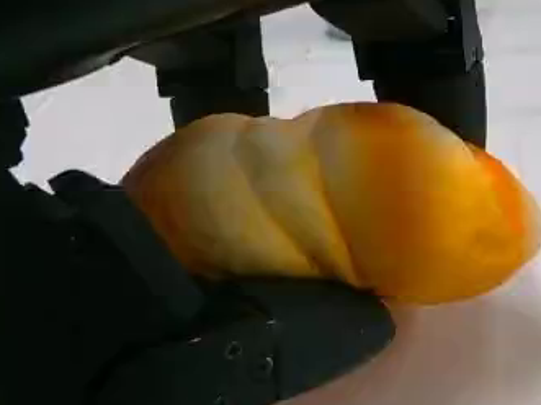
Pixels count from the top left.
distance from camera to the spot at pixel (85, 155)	31.4 centimetres
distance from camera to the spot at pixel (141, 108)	35.9 centimetres
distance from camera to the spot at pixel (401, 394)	15.5 centimetres
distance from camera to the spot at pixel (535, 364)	15.3 centimetres
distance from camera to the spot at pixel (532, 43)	36.1 centimetres
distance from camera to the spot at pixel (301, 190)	11.5 centimetres
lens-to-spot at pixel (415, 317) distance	17.6 centimetres
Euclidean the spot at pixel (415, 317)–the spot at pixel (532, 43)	25.2 centimetres
